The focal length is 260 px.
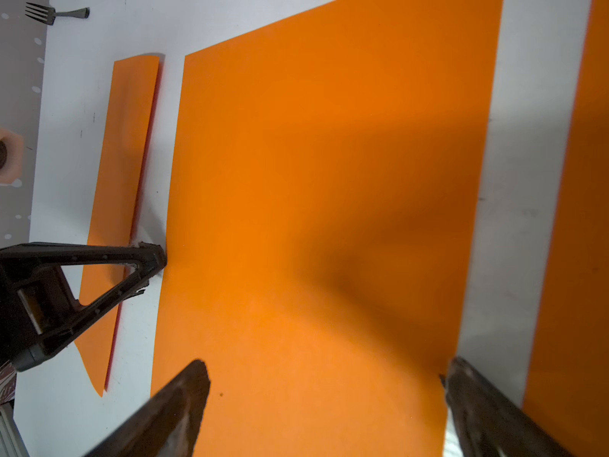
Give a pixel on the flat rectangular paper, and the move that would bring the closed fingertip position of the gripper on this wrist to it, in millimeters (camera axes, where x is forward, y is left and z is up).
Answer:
[314, 198], offset (36, 3, 64)

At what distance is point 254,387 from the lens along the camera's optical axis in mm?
150

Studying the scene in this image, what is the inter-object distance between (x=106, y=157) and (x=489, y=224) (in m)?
0.34

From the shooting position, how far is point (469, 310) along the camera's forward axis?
0.09 m

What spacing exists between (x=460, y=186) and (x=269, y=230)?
3.83 inches

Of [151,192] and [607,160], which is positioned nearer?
[607,160]

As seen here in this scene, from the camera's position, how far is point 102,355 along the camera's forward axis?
26.6 centimetres

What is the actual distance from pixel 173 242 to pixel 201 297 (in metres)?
0.05

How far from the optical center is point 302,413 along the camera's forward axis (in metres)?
0.13

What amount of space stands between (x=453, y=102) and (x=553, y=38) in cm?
3.3

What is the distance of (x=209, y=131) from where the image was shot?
18.3cm

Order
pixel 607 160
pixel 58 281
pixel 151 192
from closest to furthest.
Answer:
pixel 607 160, pixel 58 281, pixel 151 192

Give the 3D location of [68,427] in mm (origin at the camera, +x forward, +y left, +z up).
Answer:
(321, 269, -213)

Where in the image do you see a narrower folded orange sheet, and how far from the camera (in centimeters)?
(124, 158), 25.7 centimeters

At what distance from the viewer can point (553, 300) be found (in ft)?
0.25

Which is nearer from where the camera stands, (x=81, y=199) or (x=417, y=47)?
(x=417, y=47)

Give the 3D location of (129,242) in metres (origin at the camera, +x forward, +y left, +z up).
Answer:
(0.246, 0.157, -0.012)

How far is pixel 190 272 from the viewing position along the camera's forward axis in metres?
0.19

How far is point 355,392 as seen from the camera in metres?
0.12
